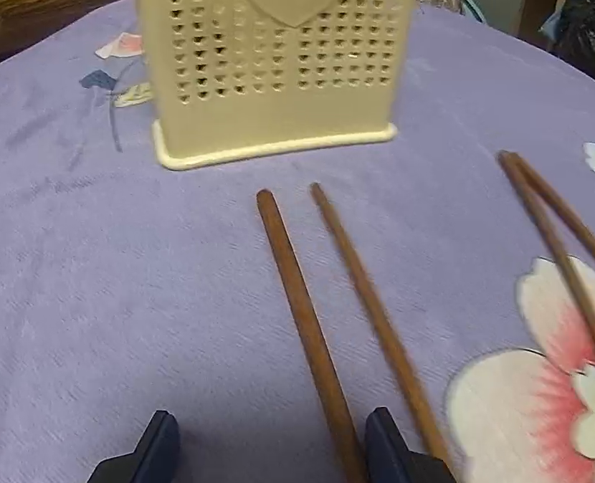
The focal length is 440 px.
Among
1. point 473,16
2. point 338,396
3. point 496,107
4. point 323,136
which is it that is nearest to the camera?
point 338,396

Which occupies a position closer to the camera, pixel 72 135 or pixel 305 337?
pixel 305 337

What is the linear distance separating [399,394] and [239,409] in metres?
0.051

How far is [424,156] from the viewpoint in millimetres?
234

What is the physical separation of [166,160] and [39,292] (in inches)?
3.65

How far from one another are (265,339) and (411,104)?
208 mm

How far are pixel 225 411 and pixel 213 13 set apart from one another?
0.155 m

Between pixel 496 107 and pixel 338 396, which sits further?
pixel 496 107

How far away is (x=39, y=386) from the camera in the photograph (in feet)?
0.405

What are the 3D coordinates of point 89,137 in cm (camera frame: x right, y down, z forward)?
(-12.2, -6.6, 23.8)

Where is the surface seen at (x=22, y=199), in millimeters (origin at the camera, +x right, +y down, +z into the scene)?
(-141, -26, 196)

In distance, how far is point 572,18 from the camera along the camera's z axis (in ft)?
1.977

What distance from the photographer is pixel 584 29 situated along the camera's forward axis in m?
0.582

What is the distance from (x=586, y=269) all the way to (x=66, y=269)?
0.769 feet

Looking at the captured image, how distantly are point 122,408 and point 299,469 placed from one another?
2.26 inches

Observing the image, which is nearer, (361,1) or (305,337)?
(305,337)

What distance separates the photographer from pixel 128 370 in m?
0.131

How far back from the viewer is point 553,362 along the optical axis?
0.463ft

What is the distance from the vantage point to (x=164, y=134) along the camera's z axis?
0.675 ft

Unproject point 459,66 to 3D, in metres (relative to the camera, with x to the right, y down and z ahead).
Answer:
(0.144, -0.161, 0.355)

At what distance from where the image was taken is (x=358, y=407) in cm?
12.7

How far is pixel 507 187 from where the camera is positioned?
0.220 meters

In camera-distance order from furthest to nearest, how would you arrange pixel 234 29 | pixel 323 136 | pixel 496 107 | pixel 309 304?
pixel 496 107
pixel 323 136
pixel 234 29
pixel 309 304
